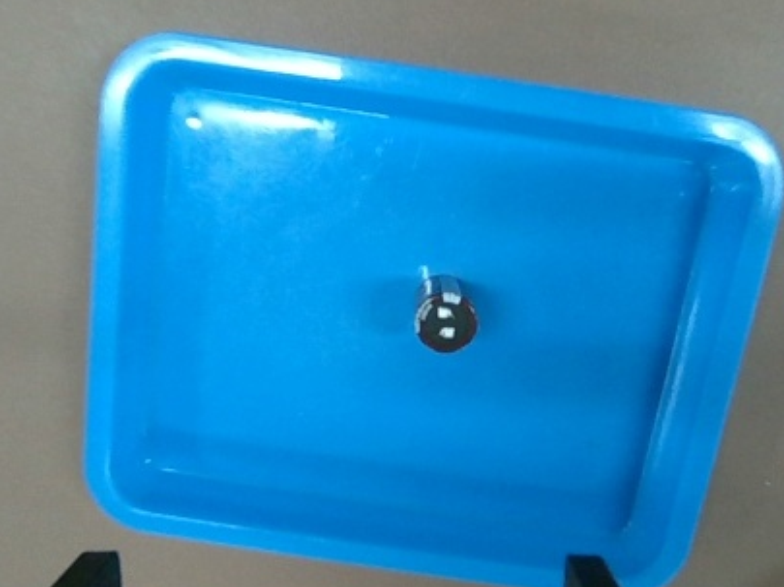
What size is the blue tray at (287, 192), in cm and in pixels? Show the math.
True size ≈ 33.3 cm
Opposite edges: (94, 271), (735, 367)
Size in the image = sqrt((735 - 94)^2 + (367 - 271)^2) = 648 px
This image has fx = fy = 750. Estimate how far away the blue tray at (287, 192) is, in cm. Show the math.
Depth = focal length * true size / size in the image = 750 * 33.3 / 648 = 38.5 cm
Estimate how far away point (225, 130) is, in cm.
38.7
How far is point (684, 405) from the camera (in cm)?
39.9
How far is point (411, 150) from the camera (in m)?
0.39
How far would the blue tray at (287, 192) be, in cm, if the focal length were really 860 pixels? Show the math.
Depth = focal length * true size / size in the image = 860 * 33.3 / 648 = 44.2 cm
